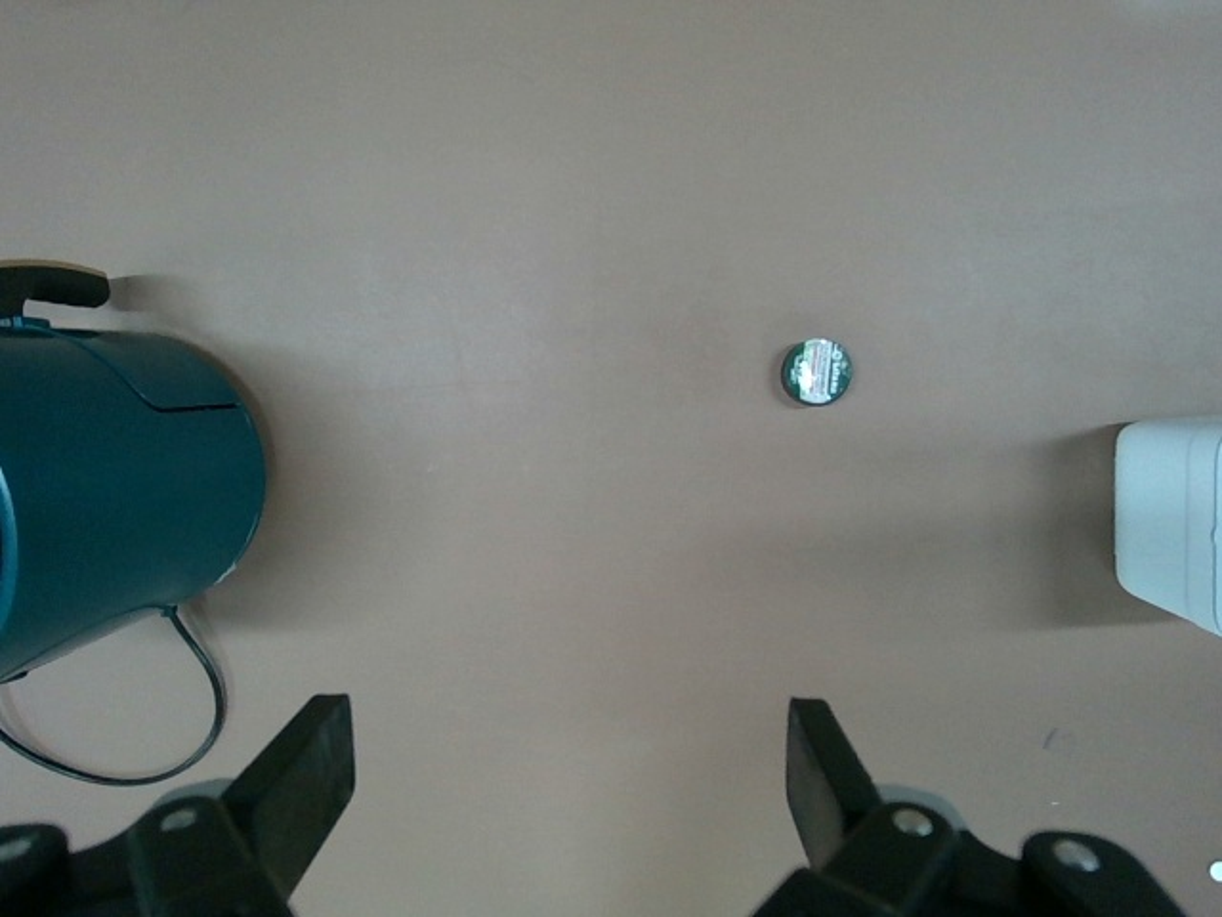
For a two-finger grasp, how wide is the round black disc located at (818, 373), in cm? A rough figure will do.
5

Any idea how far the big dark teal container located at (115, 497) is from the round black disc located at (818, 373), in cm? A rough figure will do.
49

